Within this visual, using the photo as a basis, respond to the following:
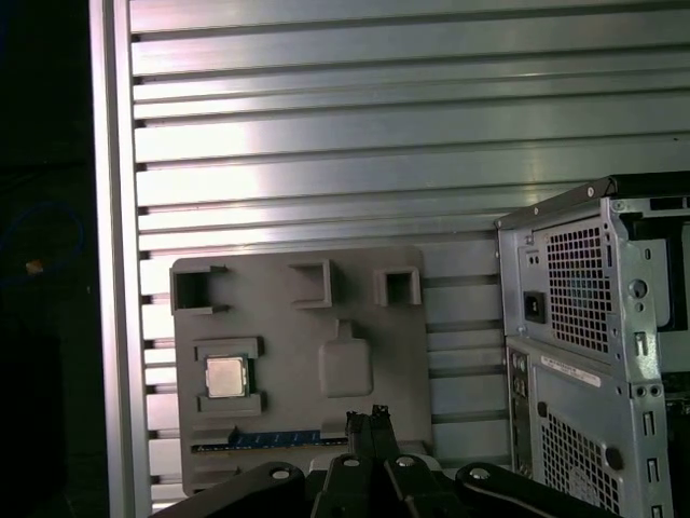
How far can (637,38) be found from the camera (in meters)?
0.383

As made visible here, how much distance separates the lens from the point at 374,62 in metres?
0.385

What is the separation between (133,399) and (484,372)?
12.30 inches

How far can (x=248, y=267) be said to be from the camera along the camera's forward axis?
37.4cm

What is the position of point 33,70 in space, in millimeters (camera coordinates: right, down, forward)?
(-917, -570, 1242)

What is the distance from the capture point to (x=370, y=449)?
0.417 ft

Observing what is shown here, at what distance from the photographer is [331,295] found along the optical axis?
33.4 cm

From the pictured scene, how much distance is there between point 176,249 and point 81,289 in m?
1.049

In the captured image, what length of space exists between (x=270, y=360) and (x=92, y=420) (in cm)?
112.9

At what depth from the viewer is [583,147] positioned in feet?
1.248

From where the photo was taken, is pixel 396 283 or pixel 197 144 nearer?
pixel 396 283

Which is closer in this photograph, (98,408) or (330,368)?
(330,368)

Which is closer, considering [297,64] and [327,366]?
[327,366]

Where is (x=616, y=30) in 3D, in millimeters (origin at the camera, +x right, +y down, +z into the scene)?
(246, -212, 383)

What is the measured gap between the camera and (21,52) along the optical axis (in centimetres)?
124.4

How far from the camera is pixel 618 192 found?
8.16 inches

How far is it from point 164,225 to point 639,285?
0.357 metres
